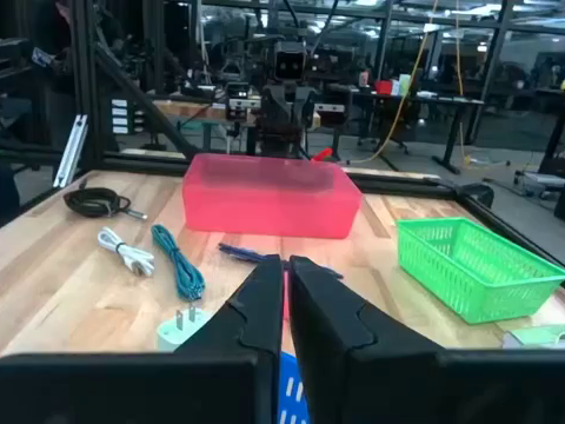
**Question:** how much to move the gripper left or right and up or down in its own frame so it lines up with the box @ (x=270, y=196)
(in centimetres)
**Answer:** 0.9 right, 11.3 down

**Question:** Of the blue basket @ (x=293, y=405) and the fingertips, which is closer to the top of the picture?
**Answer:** the fingertips

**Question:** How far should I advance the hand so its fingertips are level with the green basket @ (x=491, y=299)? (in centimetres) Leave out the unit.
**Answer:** 22.5

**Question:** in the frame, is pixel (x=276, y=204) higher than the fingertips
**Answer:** yes

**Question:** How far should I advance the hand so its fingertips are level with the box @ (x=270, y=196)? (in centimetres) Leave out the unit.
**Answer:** 40.2

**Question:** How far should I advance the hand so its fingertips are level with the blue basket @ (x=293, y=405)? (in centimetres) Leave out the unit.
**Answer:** 8.7

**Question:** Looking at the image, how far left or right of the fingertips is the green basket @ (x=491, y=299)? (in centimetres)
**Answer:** 22.3 right

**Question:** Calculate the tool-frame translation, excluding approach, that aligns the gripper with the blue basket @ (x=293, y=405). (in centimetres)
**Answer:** 1.4 right, 14.7 down

